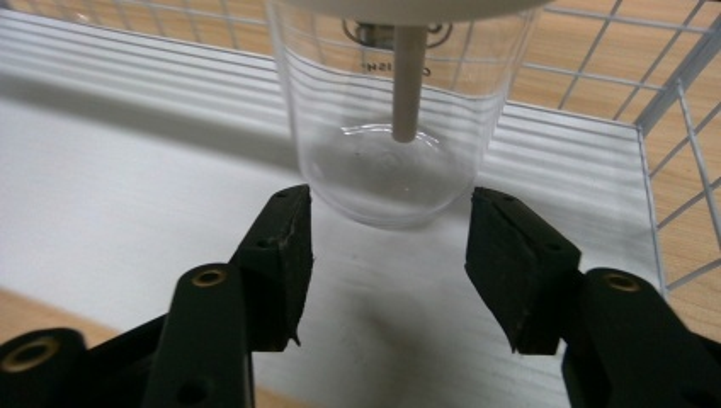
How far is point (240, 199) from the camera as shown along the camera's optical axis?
146 millimetres

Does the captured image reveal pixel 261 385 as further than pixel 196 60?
No

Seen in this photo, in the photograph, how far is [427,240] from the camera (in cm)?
13.4

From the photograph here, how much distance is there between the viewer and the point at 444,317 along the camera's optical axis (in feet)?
0.388

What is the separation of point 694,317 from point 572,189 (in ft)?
0.205

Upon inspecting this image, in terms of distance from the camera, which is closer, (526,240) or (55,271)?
(526,240)

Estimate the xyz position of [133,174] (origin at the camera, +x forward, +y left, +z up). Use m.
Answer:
(0.155, 0.095, 0.013)

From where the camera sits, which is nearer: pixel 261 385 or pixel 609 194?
pixel 261 385

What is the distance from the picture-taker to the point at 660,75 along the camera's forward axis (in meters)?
0.217

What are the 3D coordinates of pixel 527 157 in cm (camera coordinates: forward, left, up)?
(15.8, -7.3, 2.1)

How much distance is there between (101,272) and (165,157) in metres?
0.054

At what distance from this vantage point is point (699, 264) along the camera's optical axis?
149 mm

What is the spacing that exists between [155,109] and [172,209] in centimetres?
6.4

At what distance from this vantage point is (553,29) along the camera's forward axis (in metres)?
0.245

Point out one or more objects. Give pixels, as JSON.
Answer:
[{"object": "beige peg", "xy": [408, 80]}]

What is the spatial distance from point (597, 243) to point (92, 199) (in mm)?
196

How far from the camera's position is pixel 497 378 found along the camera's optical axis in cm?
10.8

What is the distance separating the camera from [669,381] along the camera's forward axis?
49 mm
